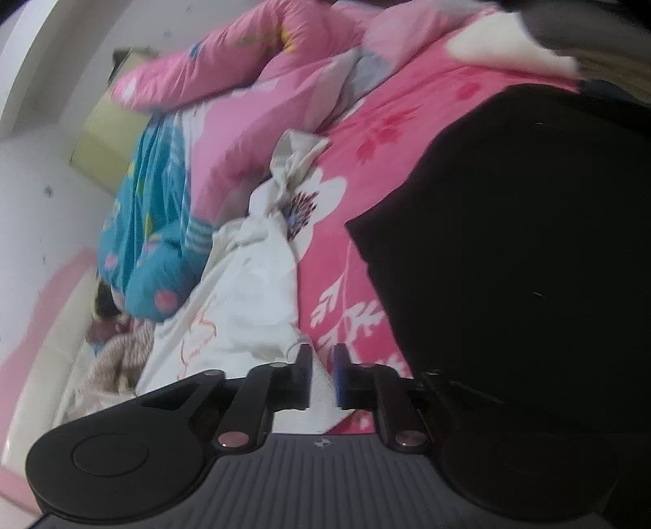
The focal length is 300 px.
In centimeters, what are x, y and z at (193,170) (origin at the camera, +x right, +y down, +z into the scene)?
(-29.5, -24.1, 60.6)

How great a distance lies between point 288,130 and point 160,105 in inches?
18.83

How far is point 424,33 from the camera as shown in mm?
448

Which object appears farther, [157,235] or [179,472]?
[157,235]

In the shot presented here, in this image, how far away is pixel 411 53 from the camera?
0.48 meters

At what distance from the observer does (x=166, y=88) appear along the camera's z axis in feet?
2.06

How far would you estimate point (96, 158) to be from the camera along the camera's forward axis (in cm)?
168.7

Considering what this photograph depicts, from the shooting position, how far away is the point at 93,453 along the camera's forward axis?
1.60 inches

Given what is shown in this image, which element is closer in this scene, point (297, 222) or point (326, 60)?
point (297, 222)

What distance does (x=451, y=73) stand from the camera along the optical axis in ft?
1.15

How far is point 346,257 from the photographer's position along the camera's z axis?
0.29 m

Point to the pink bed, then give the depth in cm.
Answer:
(390,134), 37.9 cm

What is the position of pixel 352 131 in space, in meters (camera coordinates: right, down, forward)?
(0.049, -0.253, 0.479)

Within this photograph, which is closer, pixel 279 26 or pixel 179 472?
pixel 179 472

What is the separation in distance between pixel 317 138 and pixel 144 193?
56.7 cm

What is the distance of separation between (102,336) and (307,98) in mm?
1240

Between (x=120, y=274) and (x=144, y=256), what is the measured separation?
0.782 feet

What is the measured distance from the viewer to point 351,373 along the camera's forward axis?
0.09m
